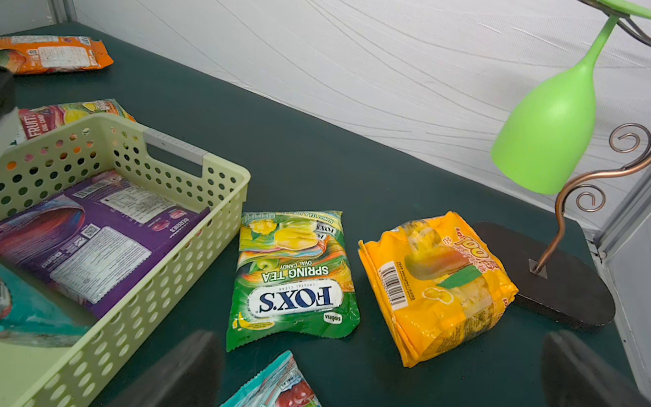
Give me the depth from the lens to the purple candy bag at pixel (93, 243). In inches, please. Approximately 15.3 inches.
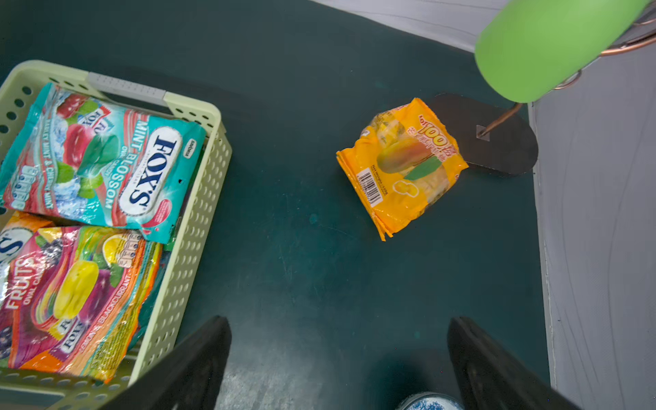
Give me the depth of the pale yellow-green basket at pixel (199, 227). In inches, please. Approximately 10.7 inches.
